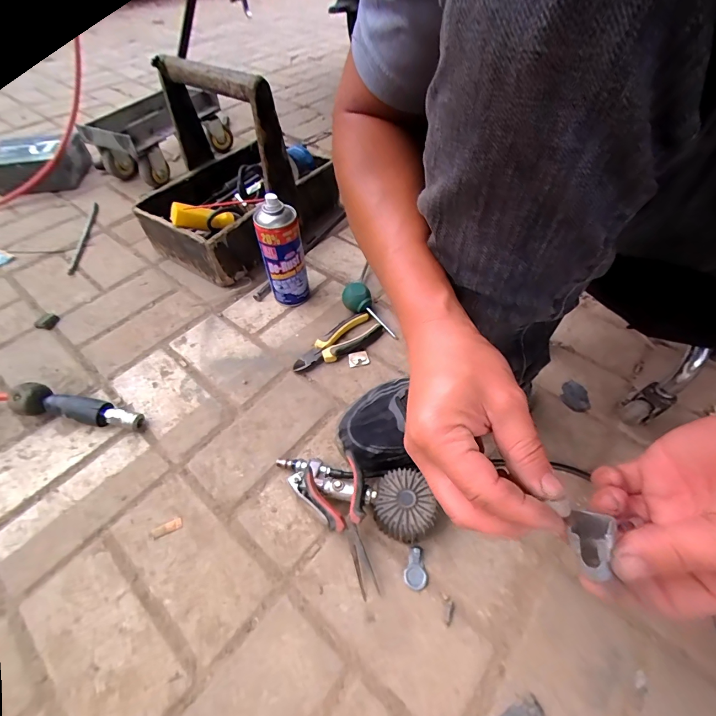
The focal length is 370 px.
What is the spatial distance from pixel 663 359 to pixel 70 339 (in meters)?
0.92

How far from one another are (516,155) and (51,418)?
0.63 meters

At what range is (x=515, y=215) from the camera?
20.5 centimetres

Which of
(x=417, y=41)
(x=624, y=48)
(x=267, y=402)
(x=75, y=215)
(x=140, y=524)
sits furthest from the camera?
(x=75, y=215)

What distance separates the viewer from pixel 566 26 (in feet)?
0.42

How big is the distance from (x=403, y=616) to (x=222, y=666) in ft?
0.58

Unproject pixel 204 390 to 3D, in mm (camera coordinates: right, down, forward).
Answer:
(-222, 47, 537)

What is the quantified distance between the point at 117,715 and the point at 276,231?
54.3 cm

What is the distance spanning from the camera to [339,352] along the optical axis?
22.26 inches

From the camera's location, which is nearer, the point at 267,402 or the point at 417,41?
the point at 417,41

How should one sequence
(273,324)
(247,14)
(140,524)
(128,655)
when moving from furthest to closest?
(247,14)
(273,324)
(140,524)
(128,655)

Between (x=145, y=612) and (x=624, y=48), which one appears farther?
(x=145, y=612)

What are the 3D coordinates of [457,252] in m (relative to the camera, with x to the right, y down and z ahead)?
(0.064, -0.068, 0.241)

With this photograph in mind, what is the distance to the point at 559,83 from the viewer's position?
0.14 meters

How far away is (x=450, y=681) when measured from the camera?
33.7 centimetres

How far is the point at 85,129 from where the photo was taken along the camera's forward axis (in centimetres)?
77.1

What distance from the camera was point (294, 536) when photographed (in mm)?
419

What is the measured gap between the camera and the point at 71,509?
438 mm

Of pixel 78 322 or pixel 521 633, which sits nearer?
pixel 521 633

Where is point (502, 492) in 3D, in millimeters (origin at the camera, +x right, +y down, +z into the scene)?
(72, 67, 186)

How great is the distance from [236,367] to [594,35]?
522mm

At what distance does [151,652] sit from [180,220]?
57.5 cm

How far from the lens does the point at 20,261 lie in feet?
2.35
